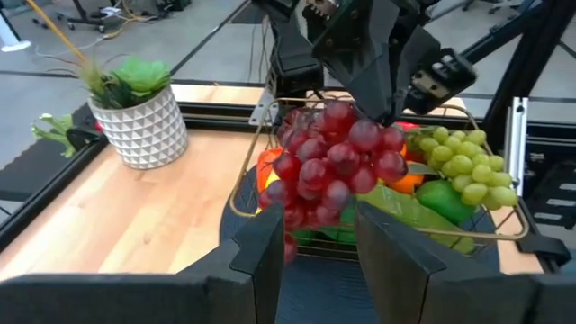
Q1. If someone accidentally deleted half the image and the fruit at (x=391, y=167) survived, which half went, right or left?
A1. left

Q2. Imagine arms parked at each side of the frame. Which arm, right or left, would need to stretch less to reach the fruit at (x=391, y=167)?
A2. right

